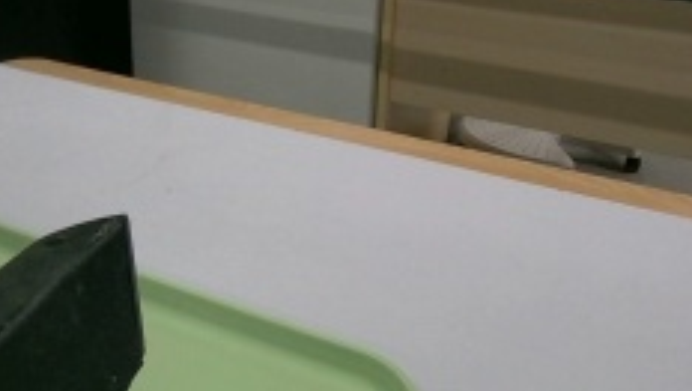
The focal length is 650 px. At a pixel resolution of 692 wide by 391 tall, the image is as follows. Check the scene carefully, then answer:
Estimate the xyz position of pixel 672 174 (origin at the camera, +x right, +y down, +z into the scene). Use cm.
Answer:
(95.5, -6.1, 184.6)

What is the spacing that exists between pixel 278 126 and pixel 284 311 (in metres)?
0.246

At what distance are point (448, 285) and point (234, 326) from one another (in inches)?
4.11

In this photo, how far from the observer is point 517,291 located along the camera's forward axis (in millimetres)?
304

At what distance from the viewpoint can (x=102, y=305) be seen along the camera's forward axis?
0.258ft

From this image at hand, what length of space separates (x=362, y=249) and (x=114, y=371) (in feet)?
0.845

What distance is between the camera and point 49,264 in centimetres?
7.4

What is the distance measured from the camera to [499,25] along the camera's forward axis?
1.355 meters

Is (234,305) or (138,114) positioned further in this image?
(138,114)

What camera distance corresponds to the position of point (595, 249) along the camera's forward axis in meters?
0.344

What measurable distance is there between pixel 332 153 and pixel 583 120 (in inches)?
41.11

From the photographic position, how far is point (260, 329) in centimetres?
25.8

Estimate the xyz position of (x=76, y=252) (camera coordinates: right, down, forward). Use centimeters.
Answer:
(-3.1, 0.7, 7.7)

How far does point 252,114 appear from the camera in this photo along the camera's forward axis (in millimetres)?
583

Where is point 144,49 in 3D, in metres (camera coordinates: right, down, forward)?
(-0.548, -0.400, 1.801)

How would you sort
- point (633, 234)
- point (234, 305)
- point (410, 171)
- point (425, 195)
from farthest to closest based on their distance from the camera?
point (410, 171) > point (425, 195) > point (633, 234) > point (234, 305)

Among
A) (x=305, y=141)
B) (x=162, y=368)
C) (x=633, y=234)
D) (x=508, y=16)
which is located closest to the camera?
(x=162, y=368)

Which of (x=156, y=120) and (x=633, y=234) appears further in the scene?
(x=156, y=120)

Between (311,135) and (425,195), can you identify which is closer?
(425,195)

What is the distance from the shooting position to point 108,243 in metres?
0.080

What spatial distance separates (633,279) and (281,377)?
0.186 m

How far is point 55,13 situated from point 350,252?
128.6 centimetres

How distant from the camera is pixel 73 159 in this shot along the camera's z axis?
42.7 cm
